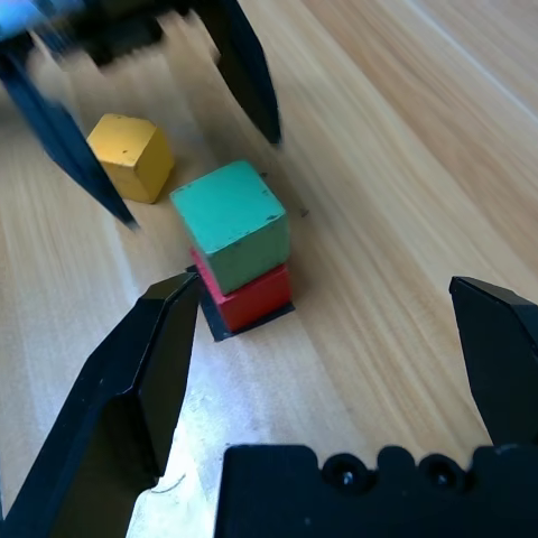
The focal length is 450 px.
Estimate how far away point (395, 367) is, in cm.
23.8
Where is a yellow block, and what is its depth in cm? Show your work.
Position in the image: (131, 156)
Edge pixels: (111, 114), (160, 193)
Size in the image = sqrt((160 - 111)^2 + (193 - 114)^2) = 93 px
Real size ≈ 6.0 cm
Distance from the camera = focal length * real size / size in the image = 450 * 6.0 / 93 = 29.0 cm
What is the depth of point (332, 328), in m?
0.251
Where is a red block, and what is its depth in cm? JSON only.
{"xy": [256, 296], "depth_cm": 23.3}
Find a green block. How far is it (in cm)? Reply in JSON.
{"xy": [232, 225], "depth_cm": 19.6}
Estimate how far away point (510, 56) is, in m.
0.364
